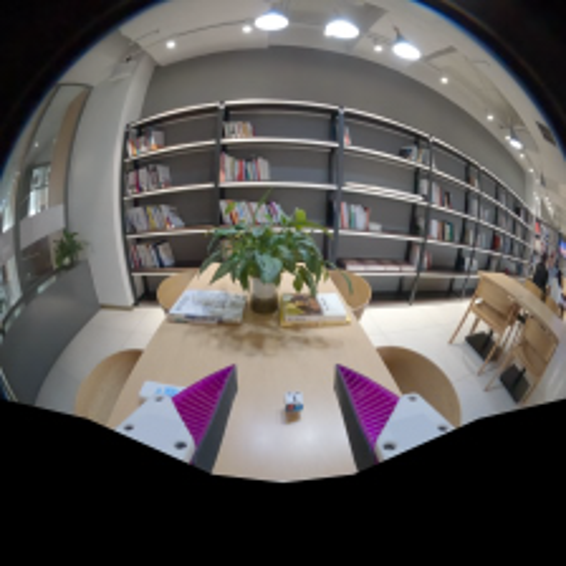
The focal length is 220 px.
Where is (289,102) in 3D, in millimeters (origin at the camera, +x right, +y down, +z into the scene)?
(51, -1596, 1467)

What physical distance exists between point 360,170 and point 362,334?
1.93 metres

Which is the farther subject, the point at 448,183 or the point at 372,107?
the point at 448,183

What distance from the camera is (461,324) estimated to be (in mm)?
1525

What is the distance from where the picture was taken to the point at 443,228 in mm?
2129

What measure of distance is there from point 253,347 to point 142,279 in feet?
8.00

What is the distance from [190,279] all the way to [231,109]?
1.70 metres

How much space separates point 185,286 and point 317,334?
2.613ft

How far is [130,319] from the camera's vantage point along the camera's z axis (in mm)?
1937

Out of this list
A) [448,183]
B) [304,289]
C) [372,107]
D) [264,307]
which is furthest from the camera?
[448,183]

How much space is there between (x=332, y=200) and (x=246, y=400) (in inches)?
77.60

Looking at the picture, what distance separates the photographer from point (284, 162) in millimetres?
1932

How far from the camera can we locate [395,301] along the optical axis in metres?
2.36

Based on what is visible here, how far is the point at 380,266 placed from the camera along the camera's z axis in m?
2.17

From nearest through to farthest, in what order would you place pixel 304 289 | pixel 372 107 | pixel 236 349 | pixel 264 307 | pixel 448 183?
pixel 236 349 < pixel 264 307 < pixel 304 289 < pixel 372 107 < pixel 448 183

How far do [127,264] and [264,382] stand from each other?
2.24 m

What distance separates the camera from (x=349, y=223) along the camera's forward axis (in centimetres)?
207.4

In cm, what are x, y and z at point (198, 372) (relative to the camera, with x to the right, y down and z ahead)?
(-21.2, 22.5, 48.9)

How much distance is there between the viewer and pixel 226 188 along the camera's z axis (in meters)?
1.96

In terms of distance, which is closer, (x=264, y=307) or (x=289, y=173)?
(x=264, y=307)

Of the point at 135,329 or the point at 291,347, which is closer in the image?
the point at 291,347

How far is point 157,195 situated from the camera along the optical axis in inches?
76.79

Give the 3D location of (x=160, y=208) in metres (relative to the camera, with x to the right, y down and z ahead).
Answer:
(-1.211, -0.727, 1.847)
